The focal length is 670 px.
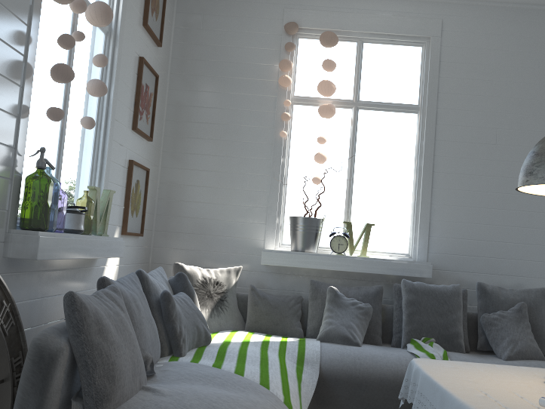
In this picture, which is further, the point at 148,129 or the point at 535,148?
the point at 148,129

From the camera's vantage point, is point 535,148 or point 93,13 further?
point 93,13

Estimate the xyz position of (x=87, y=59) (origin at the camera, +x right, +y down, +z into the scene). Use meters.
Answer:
(-1.18, -0.93, 4.28)

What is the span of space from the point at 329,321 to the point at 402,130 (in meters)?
2.01

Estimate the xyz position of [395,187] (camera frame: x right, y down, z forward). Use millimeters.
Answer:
(1140, -157, 6171)

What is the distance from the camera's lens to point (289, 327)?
5516 mm

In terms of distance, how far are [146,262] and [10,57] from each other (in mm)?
3192

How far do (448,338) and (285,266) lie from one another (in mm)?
1592

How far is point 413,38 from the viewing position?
6208 millimetres

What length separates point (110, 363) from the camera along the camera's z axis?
2.75m

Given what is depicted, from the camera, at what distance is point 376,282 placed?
6.05m

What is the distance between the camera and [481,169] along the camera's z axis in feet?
19.9

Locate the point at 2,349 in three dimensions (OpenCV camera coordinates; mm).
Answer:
(-1159, 623, 2911)

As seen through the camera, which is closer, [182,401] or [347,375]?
[182,401]

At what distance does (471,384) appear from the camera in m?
2.91

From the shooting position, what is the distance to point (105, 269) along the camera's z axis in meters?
4.79

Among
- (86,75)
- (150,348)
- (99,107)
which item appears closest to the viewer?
(150,348)

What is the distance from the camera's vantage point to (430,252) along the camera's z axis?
604 centimetres

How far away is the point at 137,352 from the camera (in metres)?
3.07

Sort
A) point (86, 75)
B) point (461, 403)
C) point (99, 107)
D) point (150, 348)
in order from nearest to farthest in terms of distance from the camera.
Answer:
point (461, 403), point (150, 348), point (86, 75), point (99, 107)

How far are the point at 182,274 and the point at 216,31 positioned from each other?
2689 mm

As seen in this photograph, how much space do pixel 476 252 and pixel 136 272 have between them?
3287mm

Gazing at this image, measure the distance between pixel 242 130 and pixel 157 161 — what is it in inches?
32.7
